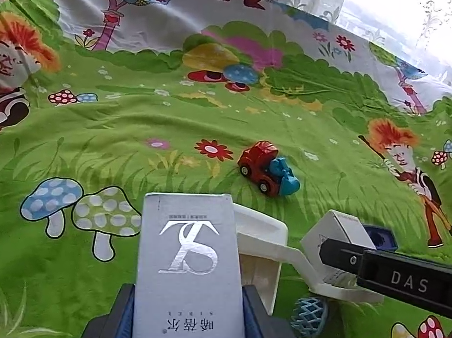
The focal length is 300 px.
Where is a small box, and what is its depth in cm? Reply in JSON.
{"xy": [187, 324], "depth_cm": 10.3}
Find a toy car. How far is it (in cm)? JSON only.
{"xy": [260, 163], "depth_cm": 27.8}
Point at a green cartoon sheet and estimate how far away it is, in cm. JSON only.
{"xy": [98, 91], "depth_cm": 35.9}
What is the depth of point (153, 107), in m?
0.350
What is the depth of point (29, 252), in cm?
19.2
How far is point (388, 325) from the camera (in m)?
0.211
